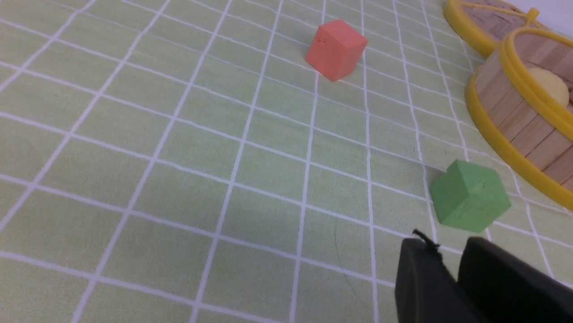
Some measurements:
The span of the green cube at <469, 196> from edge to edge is 0.054 metres.
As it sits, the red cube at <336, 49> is 0.036 metres tall.
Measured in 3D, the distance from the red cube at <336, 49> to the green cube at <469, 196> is 0.161 metres.
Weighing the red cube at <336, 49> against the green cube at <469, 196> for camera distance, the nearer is the green cube.
